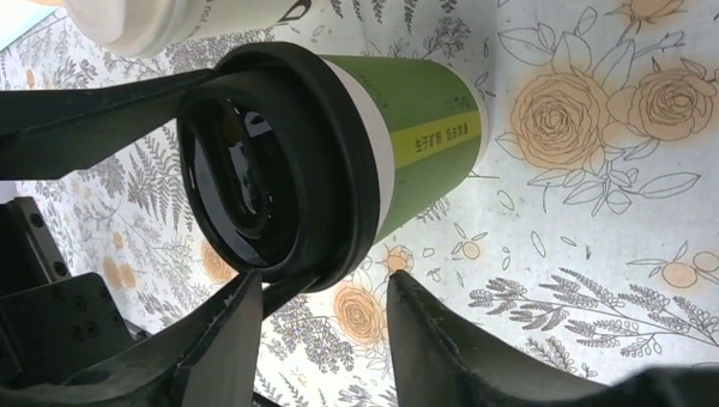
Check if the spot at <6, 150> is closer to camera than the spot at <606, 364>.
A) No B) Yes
B)
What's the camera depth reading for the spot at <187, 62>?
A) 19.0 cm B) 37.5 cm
B)
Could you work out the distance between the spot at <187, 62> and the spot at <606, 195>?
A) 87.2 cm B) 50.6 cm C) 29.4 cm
C)
